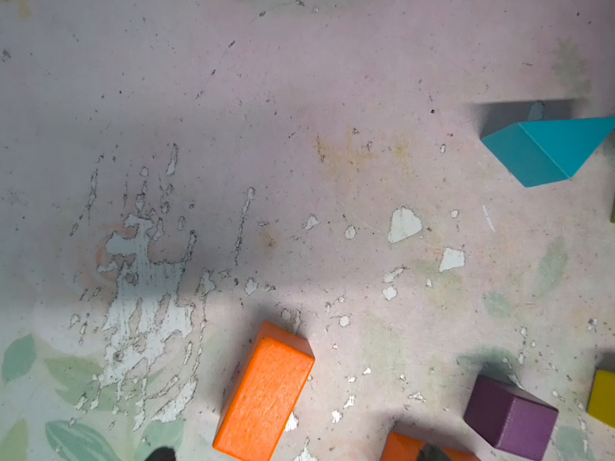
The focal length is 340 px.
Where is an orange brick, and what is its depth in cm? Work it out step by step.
Location: (265, 395)
Endpoints: (235, 382), (293, 409)
Apparent size = √((293 - 235)² + (409 - 382)²) = 64 px
Physical size ≈ 3.1 cm
Distance = focal length × physical size / apparent size = 340 × 3.1 / 64 = 16.5 cm
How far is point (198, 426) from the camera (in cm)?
18.9
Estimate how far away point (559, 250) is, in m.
0.200
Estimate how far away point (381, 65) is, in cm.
18.4
